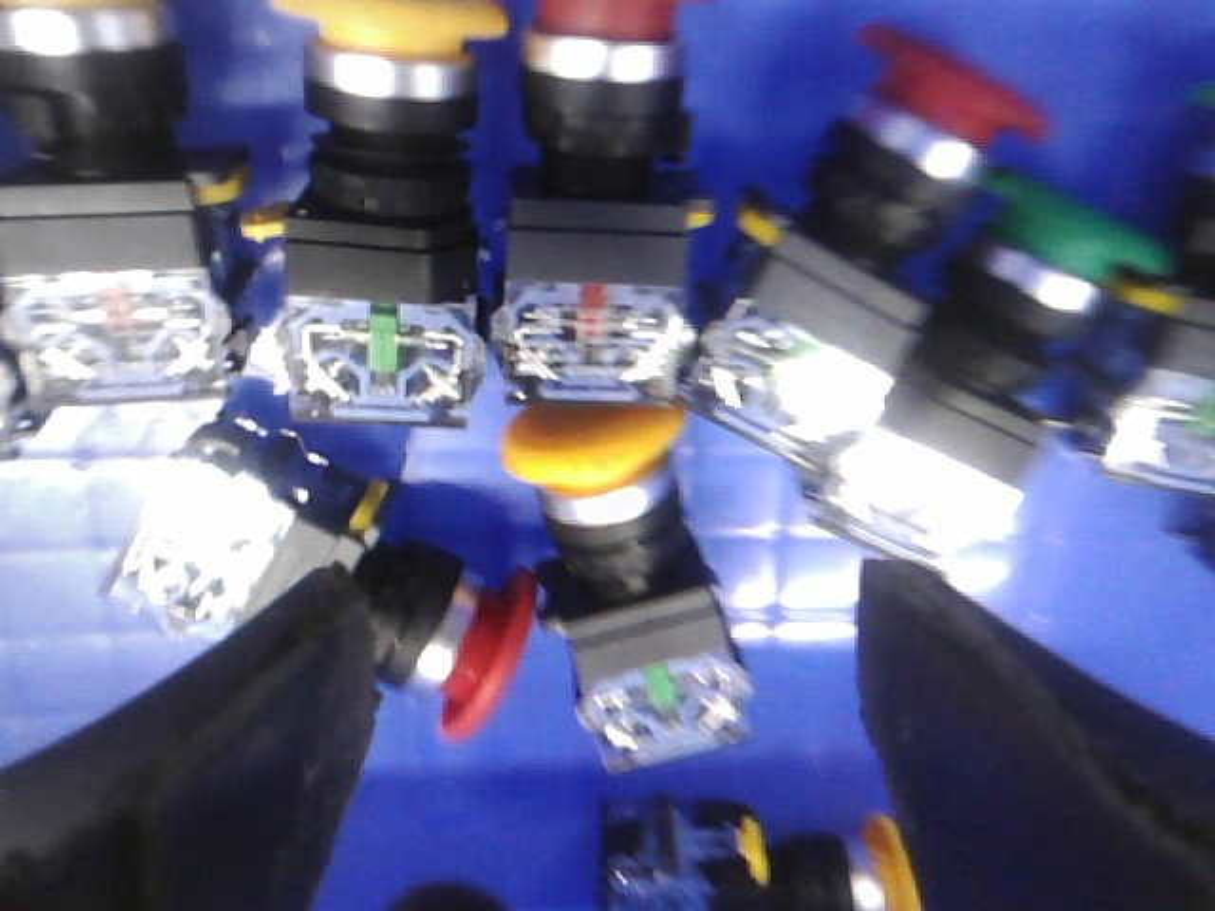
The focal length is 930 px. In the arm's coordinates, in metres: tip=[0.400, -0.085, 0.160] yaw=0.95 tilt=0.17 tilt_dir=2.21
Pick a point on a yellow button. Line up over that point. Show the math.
Yellow button: at (591, 443)
Going straight down, the gripper lands at: (583, 527)
Gap right in the picture: about 0.001 m
Gap up in the picture: about 0.018 m
Picture right, in the arm's axes = (cos(yaw), sin(yaw)) = (cos(0.95), sin(0.95)) = (0.582, 0.813)
Picture up, in the arm's axes = (-sin(yaw), cos(yaw)) = (-0.813, 0.582)
Move = gap right * picture right + gap up * picture up = 0.001 * (0.582, 0.813) + 0.018 * (-0.813, 0.582) = (-0.014, 0.011) m
Goal = tip + move = (0.400, -0.085) + (-0.014, 0.011) = (0.386, -0.074) m
Length of the move = sqrt((-0.014)^2 + 0.011^2) = 0.018 m
Lined up to begin with (within 0.02 m)? 0.018 < 0.02, so yes
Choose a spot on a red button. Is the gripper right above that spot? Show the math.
Red button: at (490, 655)
Going straight down, the gripper lands at: (583, 527)
Gap right in the picture: about -0.017 m
Gap up in the picture: about -0.028 m
Picture right, in the arm's axes = (cos(yaw), sin(yaw)) = (cos(0.95), sin(0.95)) = (0.582, 0.813)
Picture up, in the arm's axes = (-sin(yaw), cos(yaw)) = (-0.813, 0.582)
Move = gap right * picture right + gap up * picture up = -0.017 * (0.582, 0.813) + (-0.028) * (-0.813, 0.582) = (0.013, -0.030) m
Goal = tip + move = (0.400, -0.085) + (0.013, -0.030) = (0.413, -0.115) m
Length of the move = sqrt(0.013^2 + (-0.030)^2) = 0.033 m
Lined up (within 0.02 m)? 0.033 >= 0.02, so no
